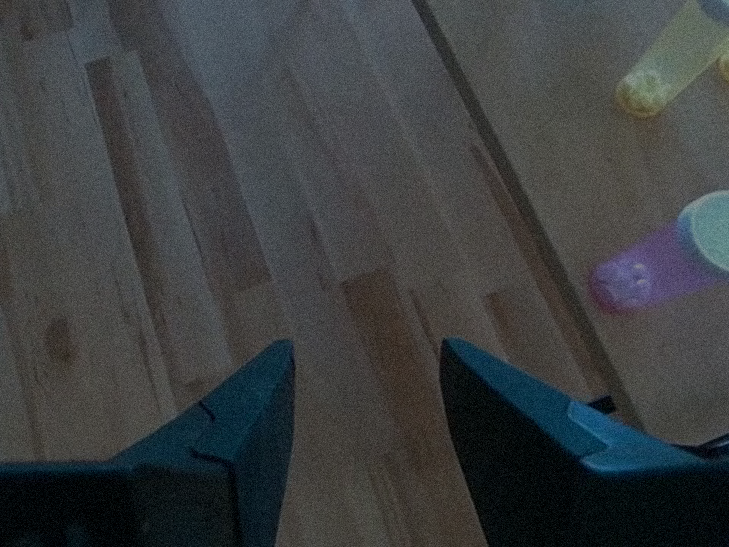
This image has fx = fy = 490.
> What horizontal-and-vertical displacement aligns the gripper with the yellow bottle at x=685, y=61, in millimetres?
133 mm to the right, 67 mm up
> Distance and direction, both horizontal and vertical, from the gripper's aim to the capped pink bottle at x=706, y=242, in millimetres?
98 mm to the right, 15 mm up
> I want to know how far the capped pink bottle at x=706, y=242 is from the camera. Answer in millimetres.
roughly 140 mm
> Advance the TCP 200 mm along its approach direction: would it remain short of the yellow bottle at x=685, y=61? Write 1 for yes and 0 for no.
0
